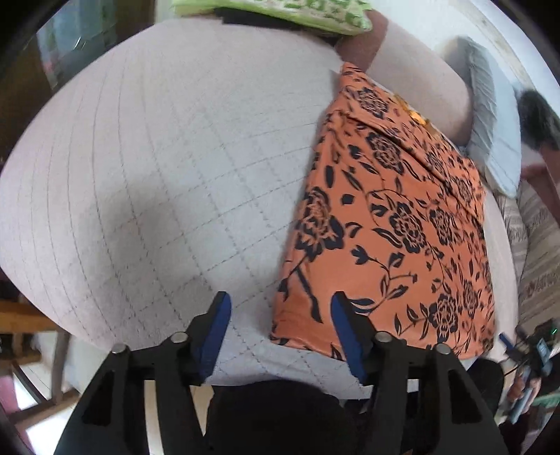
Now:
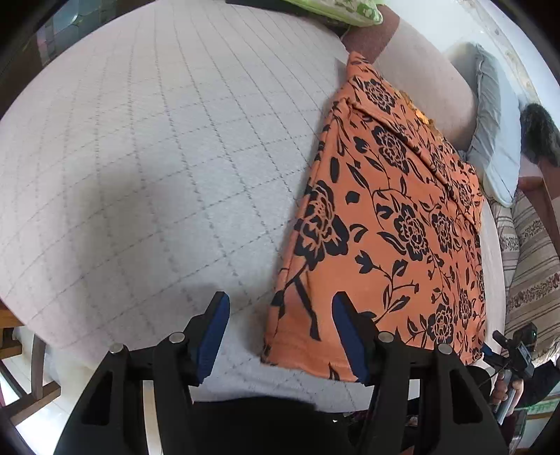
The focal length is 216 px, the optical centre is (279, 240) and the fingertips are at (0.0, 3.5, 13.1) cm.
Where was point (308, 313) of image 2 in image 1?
[309, 297]
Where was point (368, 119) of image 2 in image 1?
[362, 126]
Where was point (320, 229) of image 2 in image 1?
[317, 227]
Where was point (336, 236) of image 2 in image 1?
[333, 233]
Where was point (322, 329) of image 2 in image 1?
[323, 313]
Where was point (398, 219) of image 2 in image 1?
[393, 216]
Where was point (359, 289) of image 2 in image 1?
[356, 278]
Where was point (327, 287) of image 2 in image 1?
[325, 276]
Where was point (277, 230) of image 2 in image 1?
[281, 230]
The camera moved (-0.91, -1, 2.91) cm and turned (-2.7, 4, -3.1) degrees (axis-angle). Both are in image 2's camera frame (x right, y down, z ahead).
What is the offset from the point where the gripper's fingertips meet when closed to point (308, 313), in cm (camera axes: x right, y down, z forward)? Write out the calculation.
In image 1: (309, 297)
Lens distortion: too large to triangulate
Depth by eye ≈ 13.1 cm
Right of the camera ≈ 1.8 cm
Down from the camera ≈ 4.7 cm
From the fingertips = (right, down, depth) - fingertips = (1.8, 4.7, 13.1) - (0.0, 3.5, 13.1) = (1.8, 1.2, 0.0) cm
Between the fingers? maybe
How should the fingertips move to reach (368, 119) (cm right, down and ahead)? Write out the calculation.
In image 1: (362, 126)
Lens distortion: too large to triangulate
Depth by eye ≈ 24.3 cm
Right of the camera ≈ 12.2 cm
Down from the camera ≈ -16.6 cm
From the fingertips = (right, down, depth) - fingertips = (12.2, -16.6, 24.3) - (0.0, 3.5, 13.1) = (12.2, -20.1, 11.2) cm
Between the fingers? no
